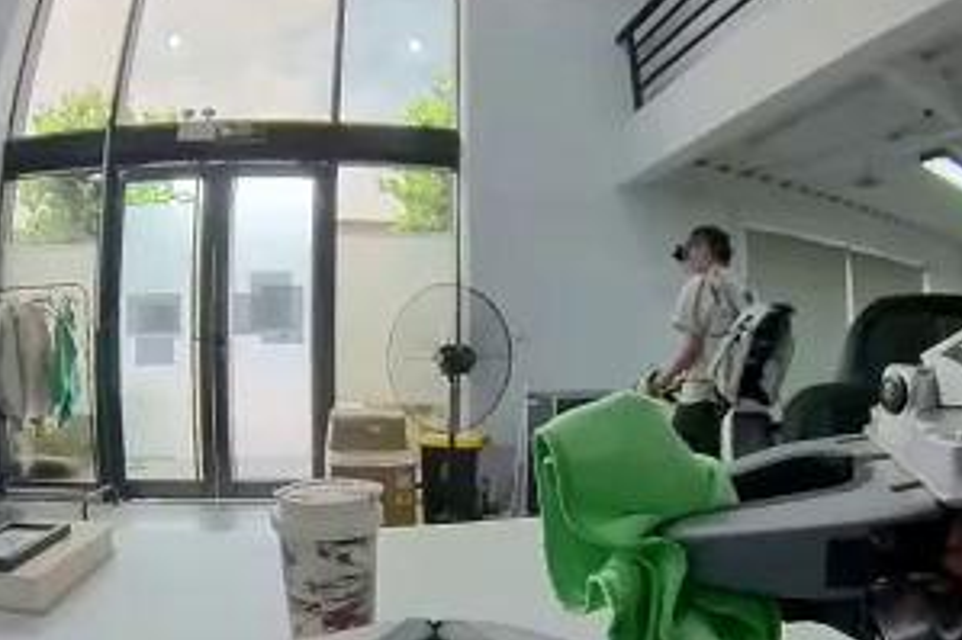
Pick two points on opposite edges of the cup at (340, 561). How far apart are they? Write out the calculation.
Actual span ≈ 7.1 cm
Endpoints: (281, 561), (374, 561)
Apparent span = 374 - 281 = 93 px
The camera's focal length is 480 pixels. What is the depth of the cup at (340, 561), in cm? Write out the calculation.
Distance from the camera = focal length * actual span / apparent span = 480 * 7.1 / 93 = 36.6 cm
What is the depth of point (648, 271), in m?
3.44
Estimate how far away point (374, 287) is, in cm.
342.4
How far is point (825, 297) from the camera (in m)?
3.87
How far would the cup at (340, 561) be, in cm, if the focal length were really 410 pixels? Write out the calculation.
Distance from the camera = focal length * actual span / apparent span = 410 * 7.1 / 93 = 31.3 cm
